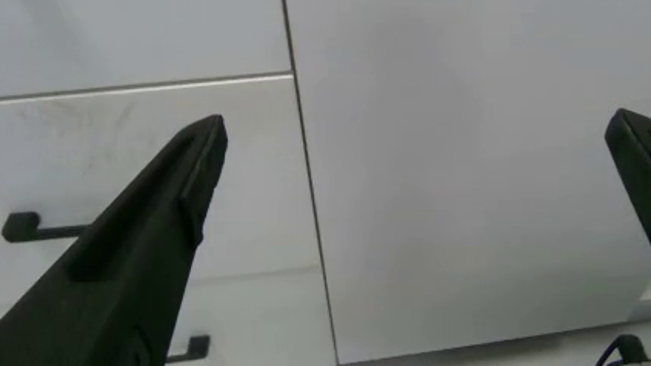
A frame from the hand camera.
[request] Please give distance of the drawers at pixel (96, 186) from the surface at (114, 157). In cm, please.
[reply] 3.5 centimeters
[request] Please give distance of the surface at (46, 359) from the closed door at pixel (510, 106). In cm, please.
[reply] 34.5 centimeters
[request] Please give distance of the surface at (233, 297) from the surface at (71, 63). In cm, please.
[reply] 26.1 centimeters
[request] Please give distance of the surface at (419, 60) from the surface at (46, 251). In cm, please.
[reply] 33.9 centimeters
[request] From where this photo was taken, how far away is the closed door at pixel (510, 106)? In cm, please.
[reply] 35.8 centimeters from the camera.
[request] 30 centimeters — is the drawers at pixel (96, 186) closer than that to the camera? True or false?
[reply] False
